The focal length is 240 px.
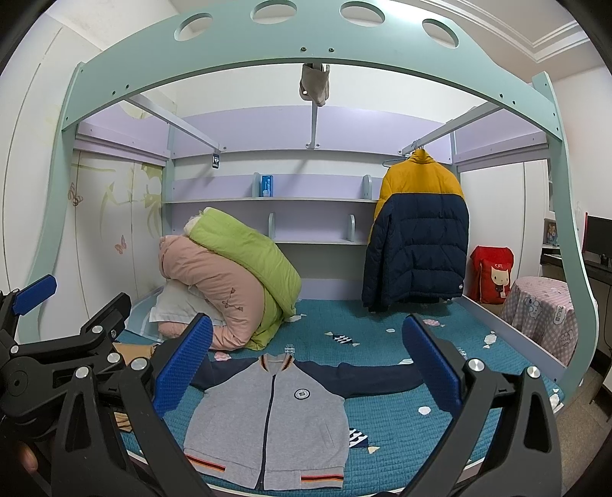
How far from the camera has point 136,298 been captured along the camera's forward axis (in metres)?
1.008

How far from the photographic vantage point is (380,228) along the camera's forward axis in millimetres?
979

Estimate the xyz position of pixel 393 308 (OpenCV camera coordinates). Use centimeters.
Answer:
(48.4, 31.9, 120.8)

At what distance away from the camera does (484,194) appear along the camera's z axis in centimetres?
120.0

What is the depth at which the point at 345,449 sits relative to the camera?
0.406 metres

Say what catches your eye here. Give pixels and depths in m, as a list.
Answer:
- bed [401,424]: 0.464 m
- sleeve [375,377]: 0.687 m

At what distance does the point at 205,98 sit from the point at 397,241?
4.690 feet

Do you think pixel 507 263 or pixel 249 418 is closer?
pixel 249 418

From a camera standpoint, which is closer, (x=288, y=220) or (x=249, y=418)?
(x=249, y=418)

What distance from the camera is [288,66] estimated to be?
1156mm

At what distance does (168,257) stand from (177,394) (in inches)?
36.51

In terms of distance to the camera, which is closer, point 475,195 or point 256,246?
point 256,246

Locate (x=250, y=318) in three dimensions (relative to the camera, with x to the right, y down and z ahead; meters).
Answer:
(-0.202, 0.254, 0.836)

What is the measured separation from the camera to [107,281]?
794 millimetres

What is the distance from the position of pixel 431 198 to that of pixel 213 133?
1.266m

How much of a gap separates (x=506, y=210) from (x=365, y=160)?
1.101 metres

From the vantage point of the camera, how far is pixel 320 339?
37.78 inches

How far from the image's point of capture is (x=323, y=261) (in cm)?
135.2
